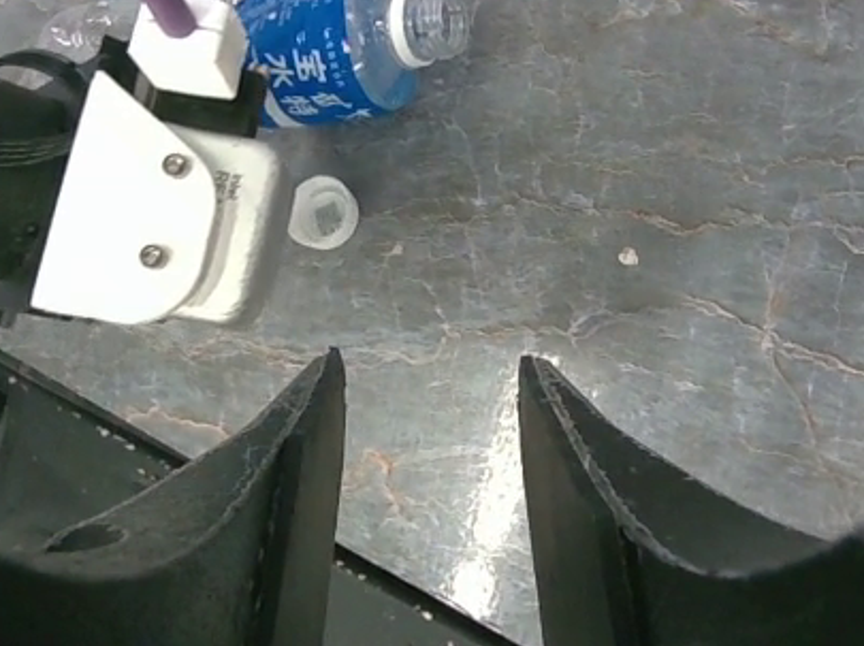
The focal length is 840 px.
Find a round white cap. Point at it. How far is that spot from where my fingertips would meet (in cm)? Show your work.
Where the fingertips would meet: at (431, 376), depth ≈ 14.9 cm
Round white cap: at (325, 216), depth ≈ 37.0 cm
Ahead = object depth − fingertip depth = 37.0 − 14.9 = 22.1 cm
Right of the fingertips ≈ -5.0 cm
Down from the fingertips ≈ -4.0 cm
Distance = √(ahead² + right² + down²) = √(22.1² + (-5.0)² + (-4.0)²) = 23.0 cm
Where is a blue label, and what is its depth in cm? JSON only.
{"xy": [291, 11], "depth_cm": 31.7}
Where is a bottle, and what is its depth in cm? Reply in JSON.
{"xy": [344, 33], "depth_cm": 30.8}
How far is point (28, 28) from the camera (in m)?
0.484
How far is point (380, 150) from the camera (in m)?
0.365
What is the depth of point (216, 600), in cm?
6.2
